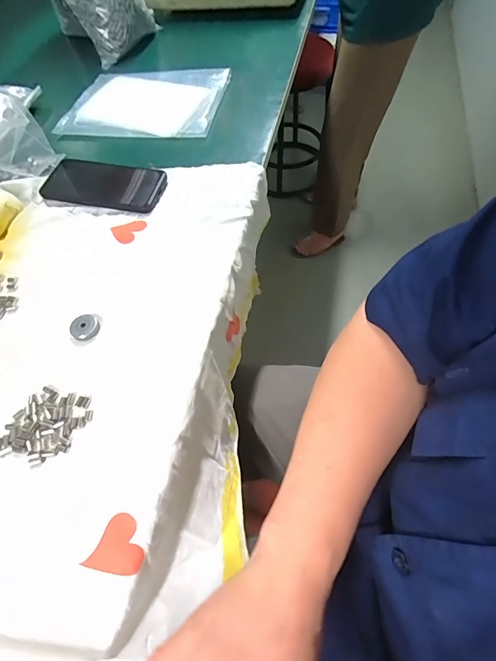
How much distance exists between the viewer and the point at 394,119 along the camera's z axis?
3.749 feet

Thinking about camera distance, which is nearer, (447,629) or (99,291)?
(447,629)

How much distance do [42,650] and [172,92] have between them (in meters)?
0.740

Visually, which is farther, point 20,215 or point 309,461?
point 20,215

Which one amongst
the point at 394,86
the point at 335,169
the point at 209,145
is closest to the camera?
the point at 209,145

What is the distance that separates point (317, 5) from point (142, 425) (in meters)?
2.701

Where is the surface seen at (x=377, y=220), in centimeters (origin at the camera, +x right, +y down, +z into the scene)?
(55.5, -47.1, 156.8)

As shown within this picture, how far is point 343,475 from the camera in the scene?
0.816 feet

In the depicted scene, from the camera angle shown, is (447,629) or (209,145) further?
(209,145)

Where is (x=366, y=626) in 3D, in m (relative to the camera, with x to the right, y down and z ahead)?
(0.105, 0.262, 0.323)

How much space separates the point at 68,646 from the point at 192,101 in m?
0.729

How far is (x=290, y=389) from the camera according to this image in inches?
20.07

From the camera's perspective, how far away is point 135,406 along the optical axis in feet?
1.127

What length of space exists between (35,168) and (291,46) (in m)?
0.509

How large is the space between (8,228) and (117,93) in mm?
341

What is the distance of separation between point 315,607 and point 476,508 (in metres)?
0.113

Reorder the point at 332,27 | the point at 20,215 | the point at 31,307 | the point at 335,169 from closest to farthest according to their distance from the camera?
the point at 31,307, the point at 20,215, the point at 335,169, the point at 332,27

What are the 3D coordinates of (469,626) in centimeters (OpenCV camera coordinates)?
(11.2, 15.0, 18.5)

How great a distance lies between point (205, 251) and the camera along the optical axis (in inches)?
17.10

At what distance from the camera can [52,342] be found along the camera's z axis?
38.7cm

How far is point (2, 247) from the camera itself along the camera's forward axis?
0.467 meters

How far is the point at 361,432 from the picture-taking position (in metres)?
0.258

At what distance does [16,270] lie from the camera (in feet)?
1.463
